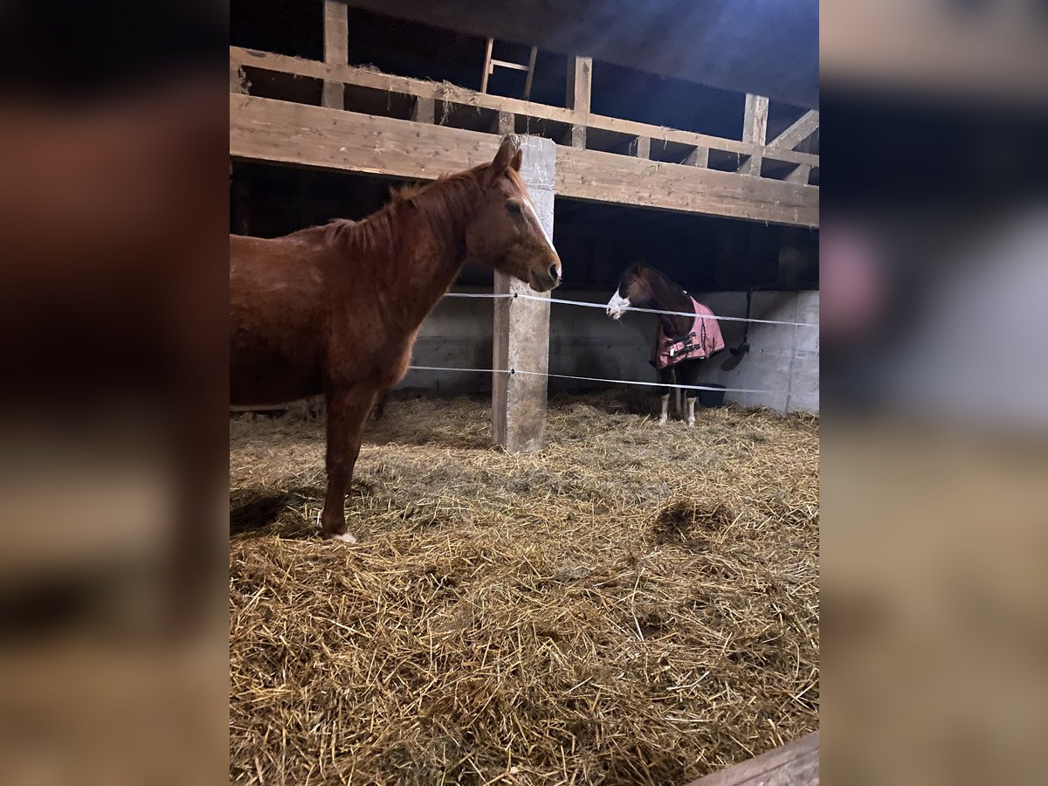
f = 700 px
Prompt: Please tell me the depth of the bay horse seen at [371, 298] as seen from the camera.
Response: Around 3.43 meters.

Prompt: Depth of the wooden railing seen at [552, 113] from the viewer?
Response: Around 4.82 meters.

